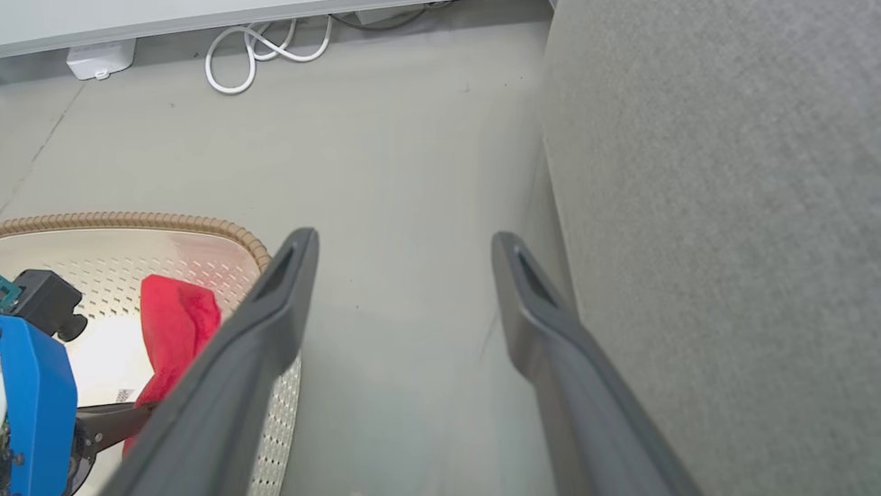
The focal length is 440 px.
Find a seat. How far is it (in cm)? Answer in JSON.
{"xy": [780, 169], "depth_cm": 12.6}
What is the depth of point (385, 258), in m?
0.467
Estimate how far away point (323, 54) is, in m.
0.668
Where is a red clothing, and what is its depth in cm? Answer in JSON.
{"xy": [173, 324], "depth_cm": 33.6}
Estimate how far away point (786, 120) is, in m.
0.127
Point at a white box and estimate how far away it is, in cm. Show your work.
Pixel: (98, 60)
Edge pixels: (69, 65), (133, 57)
Apparent size = sqrt((133 - 69)^2 + (65 - 57)^2) = 64 px
True size ≈ 9.7 cm
Depth = focal length * true size / apparent size = 440 * 9.7 / 64 = 66.7 cm
